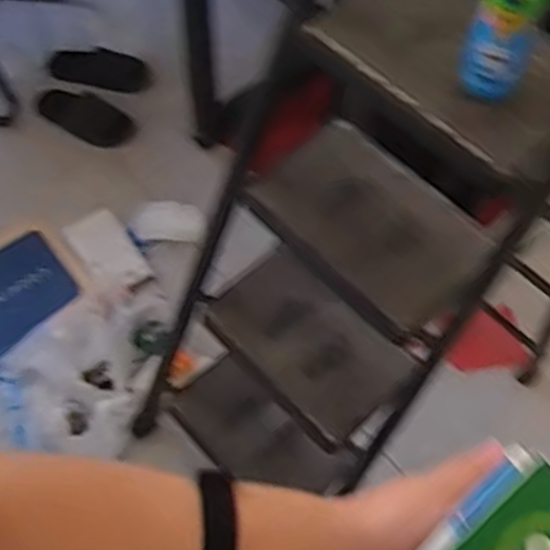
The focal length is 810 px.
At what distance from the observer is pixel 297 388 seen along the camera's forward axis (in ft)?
3.87

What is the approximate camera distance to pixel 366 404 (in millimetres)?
1182

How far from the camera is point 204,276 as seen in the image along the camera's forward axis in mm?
1286

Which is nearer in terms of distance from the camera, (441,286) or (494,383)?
(441,286)

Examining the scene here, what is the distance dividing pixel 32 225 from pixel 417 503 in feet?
4.86

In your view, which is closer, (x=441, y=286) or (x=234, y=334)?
(x=441, y=286)

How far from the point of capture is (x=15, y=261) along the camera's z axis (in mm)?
1737

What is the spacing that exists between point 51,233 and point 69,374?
41.0 centimetres

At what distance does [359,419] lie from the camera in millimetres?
1185

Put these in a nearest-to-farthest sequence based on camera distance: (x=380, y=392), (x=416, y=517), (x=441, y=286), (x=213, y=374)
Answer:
(x=416, y=517) → (x=441, y=286) → (x=380, y=392) → (x=213, y=374)

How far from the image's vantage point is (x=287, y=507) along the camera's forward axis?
1.500ft

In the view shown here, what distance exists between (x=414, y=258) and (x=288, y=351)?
270mm

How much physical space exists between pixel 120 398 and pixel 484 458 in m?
1.13

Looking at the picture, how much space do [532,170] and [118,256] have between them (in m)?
1.07

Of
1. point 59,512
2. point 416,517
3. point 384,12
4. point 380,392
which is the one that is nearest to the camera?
point 59,512

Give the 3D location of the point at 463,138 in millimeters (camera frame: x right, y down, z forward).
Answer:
(196, -143, 844)

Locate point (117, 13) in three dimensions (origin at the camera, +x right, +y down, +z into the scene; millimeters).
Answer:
(-427, -713, 2161)

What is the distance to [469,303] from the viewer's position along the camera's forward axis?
91.5 centimetres

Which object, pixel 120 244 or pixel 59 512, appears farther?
pixel 120 244

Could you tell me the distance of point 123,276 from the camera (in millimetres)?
1656

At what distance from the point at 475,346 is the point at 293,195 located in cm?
72.6

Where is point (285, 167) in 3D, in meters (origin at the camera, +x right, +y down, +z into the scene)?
(0.013, -0.143, 1.073)

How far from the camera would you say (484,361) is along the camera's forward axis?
1.64 meters
